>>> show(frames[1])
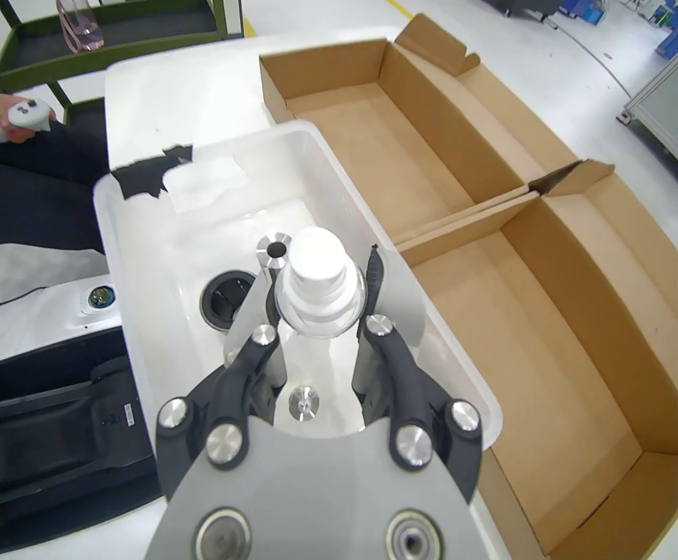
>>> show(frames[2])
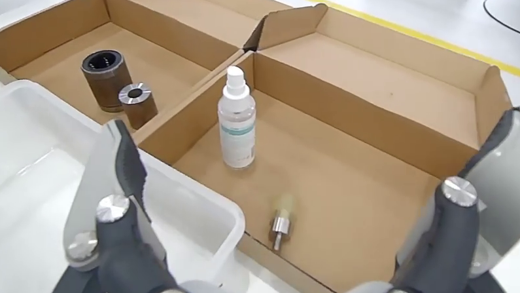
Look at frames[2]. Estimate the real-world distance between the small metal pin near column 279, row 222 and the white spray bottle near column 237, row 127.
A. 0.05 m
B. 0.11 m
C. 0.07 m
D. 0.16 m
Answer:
B
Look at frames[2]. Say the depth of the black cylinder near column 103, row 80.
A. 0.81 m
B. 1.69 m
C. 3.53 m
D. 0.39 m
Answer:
D
